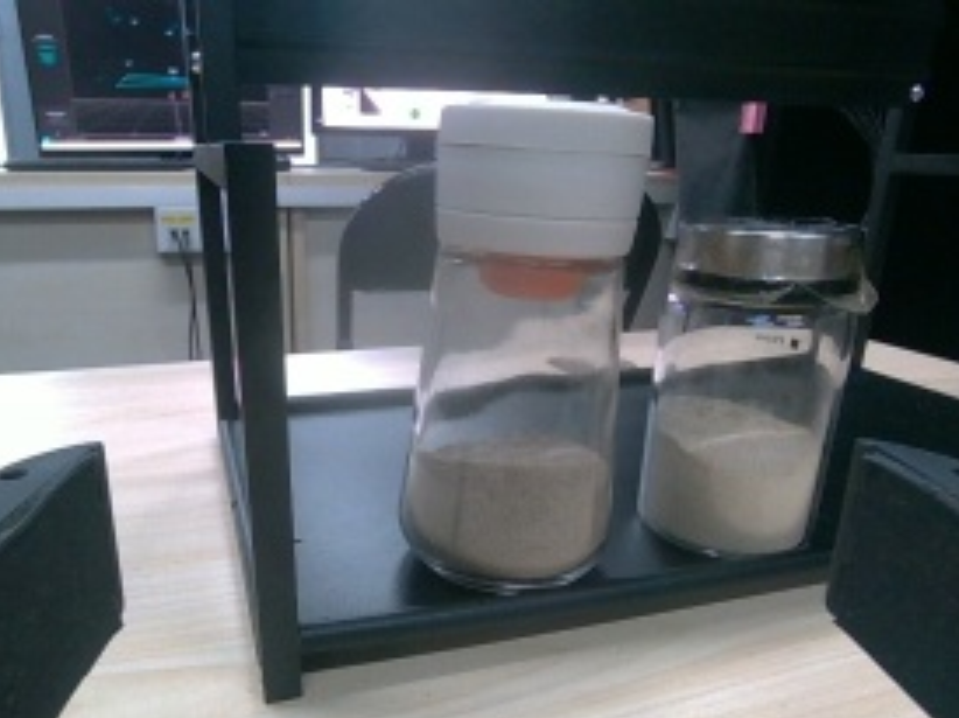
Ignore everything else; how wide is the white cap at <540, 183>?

That'd be about 4 centimeters.

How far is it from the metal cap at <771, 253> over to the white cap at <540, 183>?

It's about 9 centimeters.

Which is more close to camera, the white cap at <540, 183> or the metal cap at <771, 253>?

I'd say the white cap.

